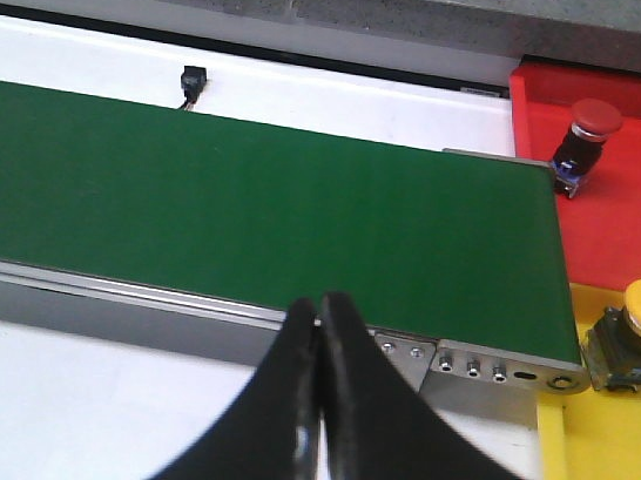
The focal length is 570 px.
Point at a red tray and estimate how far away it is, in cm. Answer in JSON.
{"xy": [627, 227], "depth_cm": 46.4}
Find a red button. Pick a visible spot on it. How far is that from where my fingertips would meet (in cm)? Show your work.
Where the fingertips would meet: at (325, 341), depth ≈ 11.7 cm
Red button: at (595, 115), depth ≈ 43.5 cm
Ahead = object depth - fingertip depth = 43.5 - 11.7 = 31.8 cm
Right of the fingertips ≈ 20.5 cm
Down from the fingertips ≈ -8.5 cm
Total distance = sqrt(ahead^2 + right^2 + down^2) = sqrt(31.8^2 + 20.5^2 + (-8.5)^2) = 38.8 cm
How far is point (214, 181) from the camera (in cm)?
37.6
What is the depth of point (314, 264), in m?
0.337
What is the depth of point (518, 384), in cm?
31.5
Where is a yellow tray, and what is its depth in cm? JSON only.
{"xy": [627, 435], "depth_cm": 34.7}
